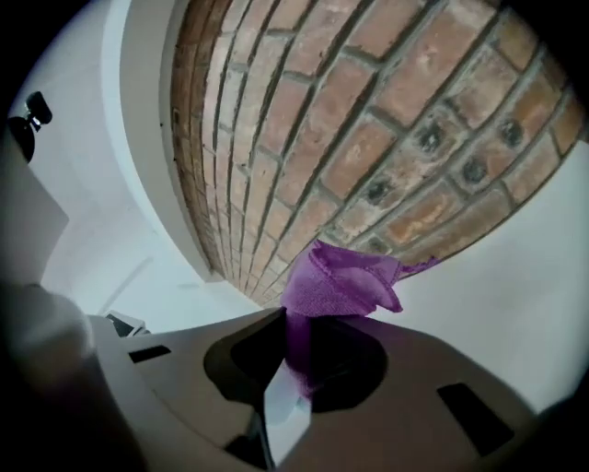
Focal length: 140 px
From the lens, pixel column 319, row 282 is about 3.4 inches away.
The estimated depth of pixel column 246, row 139 from the camera is 8.2 inches.
The picture puts pixel column 337, row 198 at a depth of 7.9 inches.
The purple cloth at column 336, row 281 is at a depth of 3.3 inches.
Ranking pixel column 381, row 186 and pixel column 282, row 192 by depth, the farther comes out as pixel column 282, row 192.
